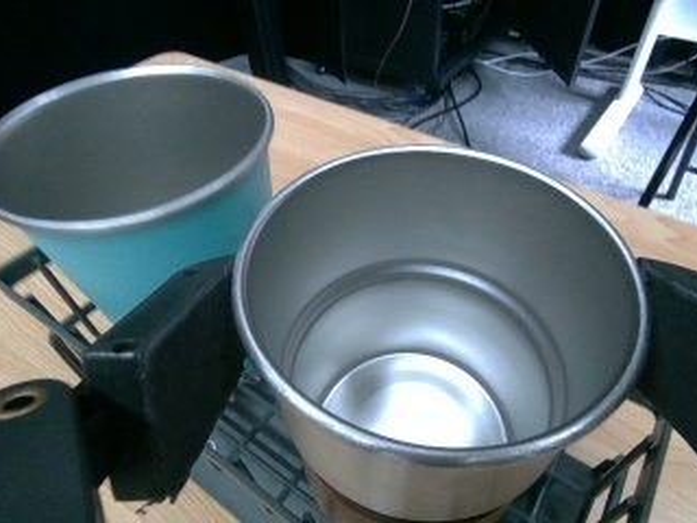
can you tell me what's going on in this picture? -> a black gripper is around a shiny metal cup over a dark rack on a wooden table, with a teal cup next to it and cables on the floor behind.
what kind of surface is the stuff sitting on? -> a light wood tabletop
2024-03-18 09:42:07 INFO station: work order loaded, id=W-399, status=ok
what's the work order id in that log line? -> W-399
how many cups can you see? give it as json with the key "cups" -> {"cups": 2}
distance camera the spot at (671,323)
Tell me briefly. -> I'd say 74 mm.
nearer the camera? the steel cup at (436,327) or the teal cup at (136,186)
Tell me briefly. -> I'd say the steel cup.
